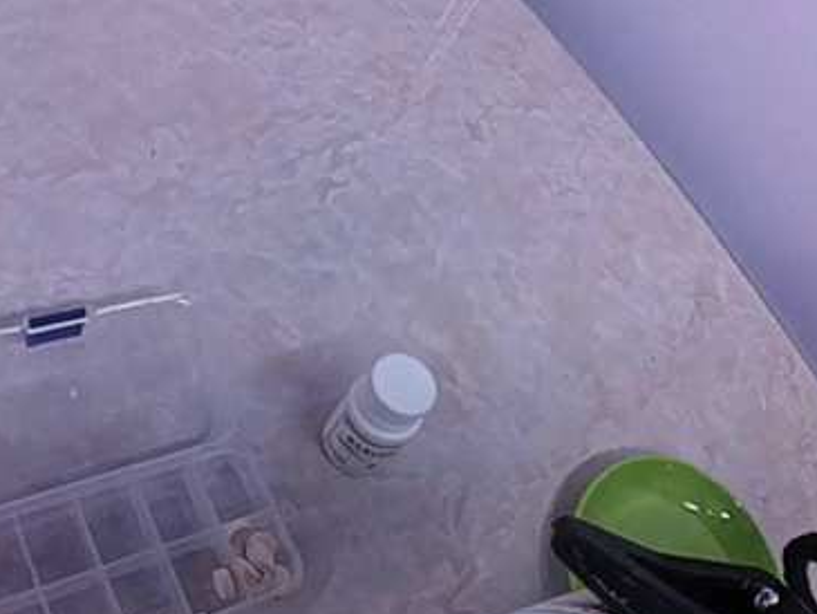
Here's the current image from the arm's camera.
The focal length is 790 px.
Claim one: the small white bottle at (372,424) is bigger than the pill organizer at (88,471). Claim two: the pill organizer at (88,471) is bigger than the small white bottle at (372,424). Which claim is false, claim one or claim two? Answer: Claim one.
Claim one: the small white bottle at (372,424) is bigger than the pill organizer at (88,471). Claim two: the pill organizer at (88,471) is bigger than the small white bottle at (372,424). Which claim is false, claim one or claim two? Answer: Claim one.
